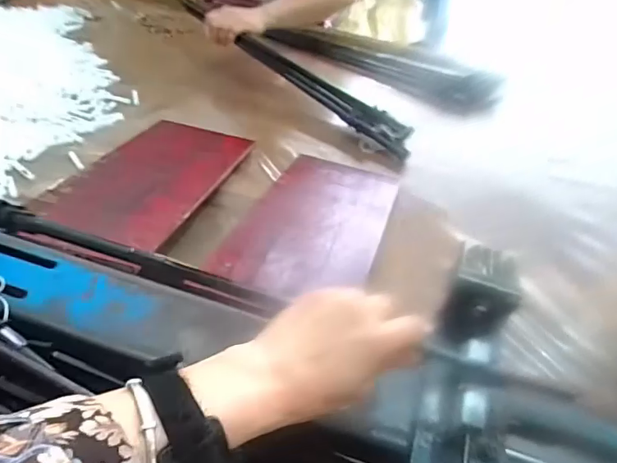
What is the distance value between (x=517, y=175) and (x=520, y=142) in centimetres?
6.1

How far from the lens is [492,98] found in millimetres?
920

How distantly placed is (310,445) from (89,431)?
0.272 m

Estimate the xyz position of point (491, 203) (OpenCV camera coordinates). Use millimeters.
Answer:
(375, -58, 958)

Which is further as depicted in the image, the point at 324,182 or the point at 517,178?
the point at 517,178

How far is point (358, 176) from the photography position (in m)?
0.726

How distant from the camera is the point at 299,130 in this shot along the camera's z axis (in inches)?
35.79

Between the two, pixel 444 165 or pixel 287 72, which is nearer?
pixel 287 72

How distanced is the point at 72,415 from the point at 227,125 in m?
0.824

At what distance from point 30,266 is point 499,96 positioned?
836 mm

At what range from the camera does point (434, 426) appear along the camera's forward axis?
1.183ft

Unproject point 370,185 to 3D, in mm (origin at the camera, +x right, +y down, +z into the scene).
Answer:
(91, -67, 691)

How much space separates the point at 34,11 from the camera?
0.906m

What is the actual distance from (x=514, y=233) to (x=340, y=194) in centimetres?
42.9

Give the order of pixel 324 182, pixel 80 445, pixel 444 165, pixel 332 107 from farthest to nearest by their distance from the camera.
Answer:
pixel 444 165, pixel 332 107, pixel 324 182, pixel 80 445

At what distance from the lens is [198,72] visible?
0.955 meters

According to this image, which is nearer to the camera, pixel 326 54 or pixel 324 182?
pixel 324 182

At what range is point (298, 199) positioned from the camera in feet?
2.155

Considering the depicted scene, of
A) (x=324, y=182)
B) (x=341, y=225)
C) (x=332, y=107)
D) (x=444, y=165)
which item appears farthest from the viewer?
(x=444, y=165)

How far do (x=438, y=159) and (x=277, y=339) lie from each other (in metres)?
0.877

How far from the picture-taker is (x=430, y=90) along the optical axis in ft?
3.427

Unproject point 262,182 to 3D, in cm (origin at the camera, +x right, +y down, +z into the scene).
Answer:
(-6.8, -7.2, 68.9)
